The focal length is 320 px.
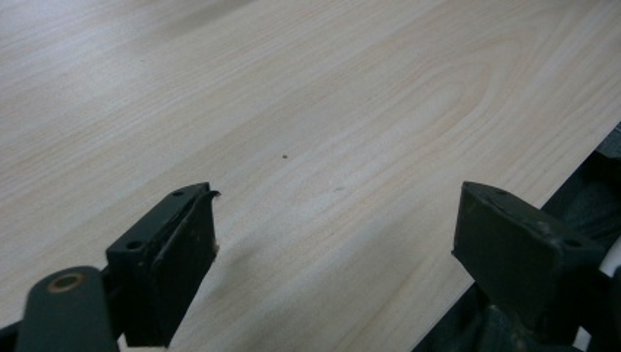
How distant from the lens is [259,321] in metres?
0.109

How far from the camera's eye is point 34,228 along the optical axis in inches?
4.71

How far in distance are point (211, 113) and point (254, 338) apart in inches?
3.79

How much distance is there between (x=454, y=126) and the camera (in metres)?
0.149

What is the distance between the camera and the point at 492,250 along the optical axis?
0.078 meters

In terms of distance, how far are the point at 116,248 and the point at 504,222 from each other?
0.084 m

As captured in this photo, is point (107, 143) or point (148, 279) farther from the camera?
point (107, 143)

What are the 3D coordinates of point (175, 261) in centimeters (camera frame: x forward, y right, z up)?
(7.1, -3.0, -1.9)

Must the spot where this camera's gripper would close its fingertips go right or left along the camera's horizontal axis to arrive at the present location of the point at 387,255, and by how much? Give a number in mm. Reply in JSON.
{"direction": "right", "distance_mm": 20}

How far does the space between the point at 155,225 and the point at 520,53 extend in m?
0.198

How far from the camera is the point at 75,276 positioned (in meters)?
0.061

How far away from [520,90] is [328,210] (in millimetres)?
120

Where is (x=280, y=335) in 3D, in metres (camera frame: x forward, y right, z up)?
(0.107, -0.010, -0.054)

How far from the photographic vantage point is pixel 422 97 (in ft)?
0.512

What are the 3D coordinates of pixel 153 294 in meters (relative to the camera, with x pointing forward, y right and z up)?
(0.063, -0.031, -0.023)

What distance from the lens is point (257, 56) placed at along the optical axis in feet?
0.538

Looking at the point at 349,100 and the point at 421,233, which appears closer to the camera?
the point at 421,233

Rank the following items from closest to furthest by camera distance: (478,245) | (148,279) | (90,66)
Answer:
(148,279) < (478,245) < (90,66)

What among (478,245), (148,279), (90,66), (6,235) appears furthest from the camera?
(90,66)

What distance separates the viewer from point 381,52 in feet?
0.554

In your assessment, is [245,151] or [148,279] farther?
[245,151]

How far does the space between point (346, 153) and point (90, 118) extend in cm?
11.7

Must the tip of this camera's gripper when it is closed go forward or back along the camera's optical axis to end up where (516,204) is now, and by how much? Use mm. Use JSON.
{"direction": "back", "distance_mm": 37}

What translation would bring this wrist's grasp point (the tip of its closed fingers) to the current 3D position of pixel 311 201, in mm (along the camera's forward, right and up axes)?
(16, -9, -3)

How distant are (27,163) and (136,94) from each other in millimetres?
52

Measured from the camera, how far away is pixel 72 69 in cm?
15.5

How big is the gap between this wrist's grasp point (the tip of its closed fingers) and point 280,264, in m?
0.033
